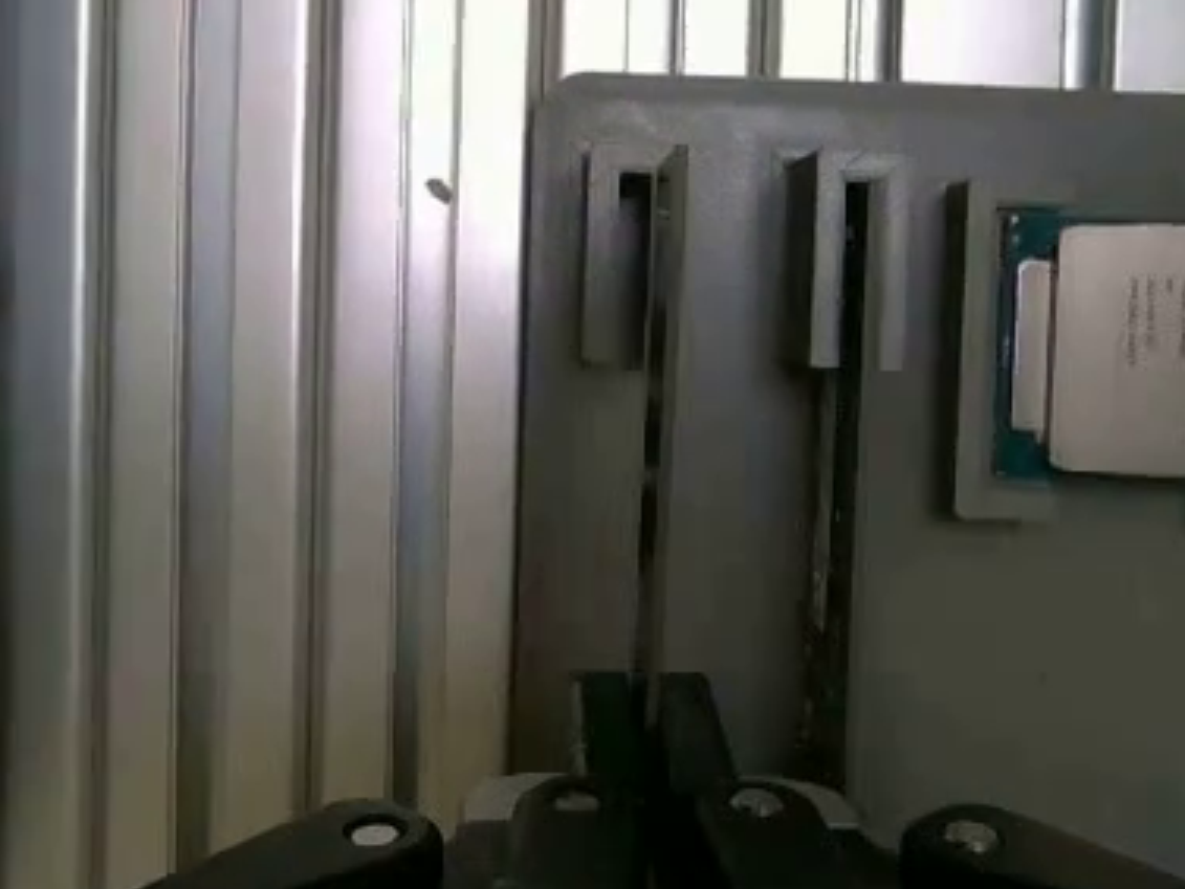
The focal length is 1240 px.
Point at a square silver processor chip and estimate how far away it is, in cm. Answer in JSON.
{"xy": [1161, 306], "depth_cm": 20.5}
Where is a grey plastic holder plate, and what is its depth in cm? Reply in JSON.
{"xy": [1161, 680], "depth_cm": 22.2}
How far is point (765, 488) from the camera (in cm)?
22.0
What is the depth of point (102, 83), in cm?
22.3
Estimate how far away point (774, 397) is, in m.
0.219
